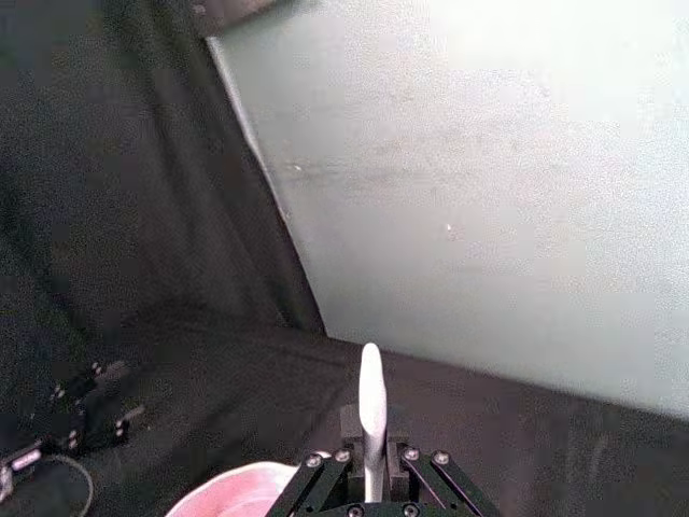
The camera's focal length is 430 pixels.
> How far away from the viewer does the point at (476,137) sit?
About 0.661 m from the camera.
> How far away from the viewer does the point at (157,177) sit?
About 0.878 m from the camera.
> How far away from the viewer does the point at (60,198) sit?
About 0.788 m from the camera.
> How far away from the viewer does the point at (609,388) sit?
About 0.765 m from the camera.
